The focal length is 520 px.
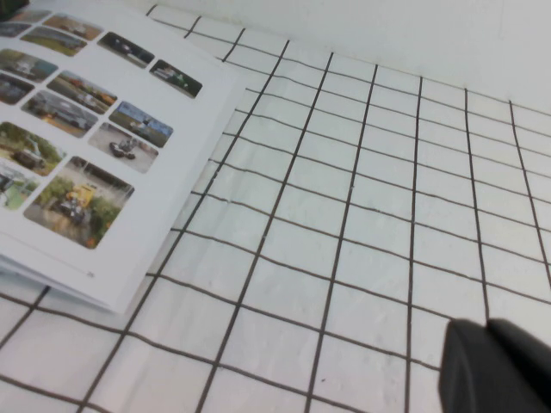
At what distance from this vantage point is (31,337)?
0.842 ft

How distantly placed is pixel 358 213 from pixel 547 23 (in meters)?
0.32

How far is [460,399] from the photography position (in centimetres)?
10.3

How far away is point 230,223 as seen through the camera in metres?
0.35

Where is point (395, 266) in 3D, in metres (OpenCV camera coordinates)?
(0.082, 0.033, 0.352)

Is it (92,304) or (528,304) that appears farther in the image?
(528,304)

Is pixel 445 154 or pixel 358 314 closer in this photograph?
pixel 358 314

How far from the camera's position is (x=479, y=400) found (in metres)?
0.09

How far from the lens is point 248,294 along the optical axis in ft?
1.00

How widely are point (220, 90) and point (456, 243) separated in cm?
23.3

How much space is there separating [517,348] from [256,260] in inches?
9.22

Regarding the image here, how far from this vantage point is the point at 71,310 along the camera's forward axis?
27.3 centimetres

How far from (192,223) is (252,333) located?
8.9cm

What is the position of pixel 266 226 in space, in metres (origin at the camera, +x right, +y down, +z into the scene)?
(-0.005, 0.006, 0.351)

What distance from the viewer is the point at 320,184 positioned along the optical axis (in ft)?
1.31

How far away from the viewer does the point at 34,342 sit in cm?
25.5

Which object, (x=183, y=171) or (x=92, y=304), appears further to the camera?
(x=183, y=171)

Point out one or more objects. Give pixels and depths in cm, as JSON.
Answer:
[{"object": "book", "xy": [103, 146], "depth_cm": 33.9}]
